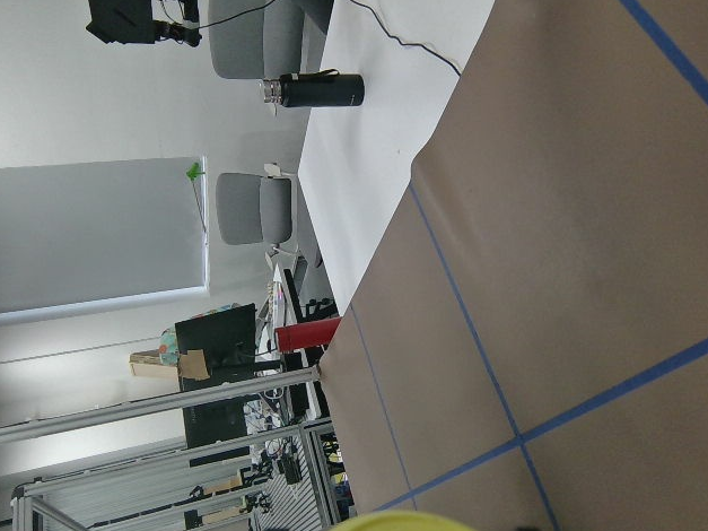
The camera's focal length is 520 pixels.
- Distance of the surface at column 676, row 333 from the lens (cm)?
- 41.3 cm.
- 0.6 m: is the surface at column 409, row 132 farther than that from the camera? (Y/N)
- Y.
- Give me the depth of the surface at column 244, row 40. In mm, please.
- 2415 mm.
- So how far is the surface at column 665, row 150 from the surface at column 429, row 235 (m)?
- 0.394 m.
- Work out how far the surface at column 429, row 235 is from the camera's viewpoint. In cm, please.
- 77.0 cm.
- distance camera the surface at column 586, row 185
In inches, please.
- 18.9 in.
